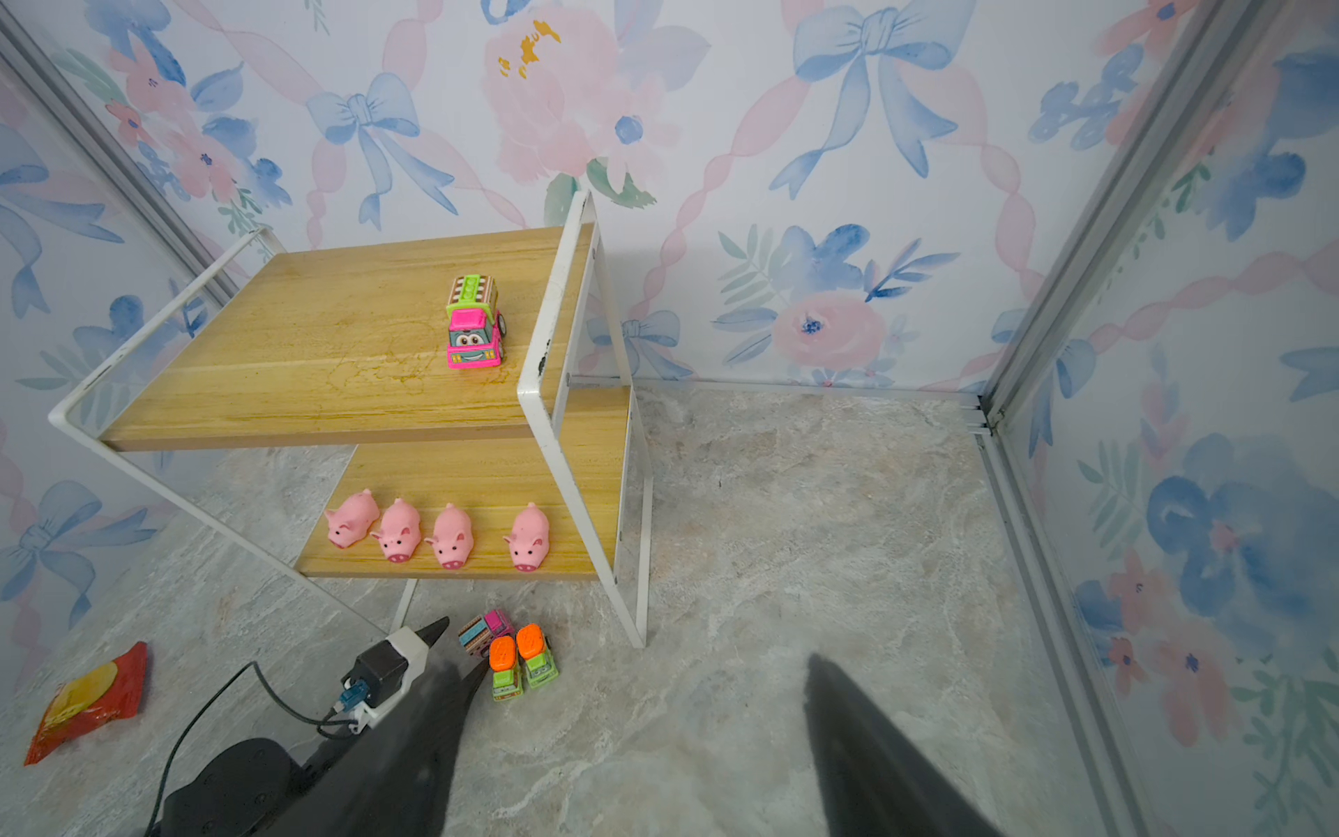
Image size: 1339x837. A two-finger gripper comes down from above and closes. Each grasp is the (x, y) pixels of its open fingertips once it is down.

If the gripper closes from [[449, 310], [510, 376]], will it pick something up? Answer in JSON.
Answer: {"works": true}

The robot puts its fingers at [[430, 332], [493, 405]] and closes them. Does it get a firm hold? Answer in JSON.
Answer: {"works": false, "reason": "slips"}

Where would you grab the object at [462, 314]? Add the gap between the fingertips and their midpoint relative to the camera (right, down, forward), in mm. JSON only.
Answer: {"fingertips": [[430, 338], [542, 335]], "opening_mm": 73, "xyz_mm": [-91, -45, 287]}

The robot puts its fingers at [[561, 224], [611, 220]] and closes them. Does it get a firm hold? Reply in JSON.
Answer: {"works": false, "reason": "off_balance"}

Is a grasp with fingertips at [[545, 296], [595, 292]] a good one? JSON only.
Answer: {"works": true}

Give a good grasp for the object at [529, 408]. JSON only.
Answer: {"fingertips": [[535, 298], [605, 292]]}

